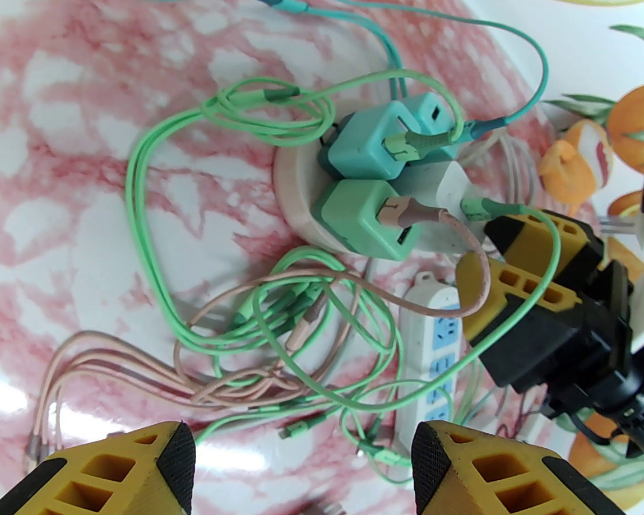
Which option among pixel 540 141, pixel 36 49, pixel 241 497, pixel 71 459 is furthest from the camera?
pixel 540 141

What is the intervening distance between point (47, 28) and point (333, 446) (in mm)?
349

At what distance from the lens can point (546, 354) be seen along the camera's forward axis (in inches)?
5.56

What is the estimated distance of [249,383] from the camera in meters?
0.223

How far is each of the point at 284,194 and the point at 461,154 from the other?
0.198m

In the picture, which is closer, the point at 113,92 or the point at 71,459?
the point at 71,459

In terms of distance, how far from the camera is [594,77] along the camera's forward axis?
37.2 centimetres

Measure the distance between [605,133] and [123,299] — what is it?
0.635m

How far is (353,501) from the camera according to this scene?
290 millimetres

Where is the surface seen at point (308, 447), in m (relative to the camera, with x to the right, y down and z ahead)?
(-0.008, 0.142, 0.256)

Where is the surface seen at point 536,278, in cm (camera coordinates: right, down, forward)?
(9.9, 1.0, 15.2)

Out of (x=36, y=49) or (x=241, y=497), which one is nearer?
(x=36, y=49)

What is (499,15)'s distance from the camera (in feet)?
1.201

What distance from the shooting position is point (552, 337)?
5.34 inches

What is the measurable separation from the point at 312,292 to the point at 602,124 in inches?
22.31

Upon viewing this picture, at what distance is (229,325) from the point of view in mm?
214

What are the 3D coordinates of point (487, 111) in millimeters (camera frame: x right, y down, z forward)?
(182, -157, 360)

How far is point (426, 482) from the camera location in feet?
0.262

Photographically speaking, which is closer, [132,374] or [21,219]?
[21,219]

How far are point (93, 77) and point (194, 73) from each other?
2.37 inches

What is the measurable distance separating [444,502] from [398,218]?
0.125m

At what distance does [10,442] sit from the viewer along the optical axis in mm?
137

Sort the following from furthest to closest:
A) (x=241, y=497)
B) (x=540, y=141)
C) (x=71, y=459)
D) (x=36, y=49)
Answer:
(x=540, y=141) → (x=241, y=497) → (x=36, y=49) → (x=71, y=459)
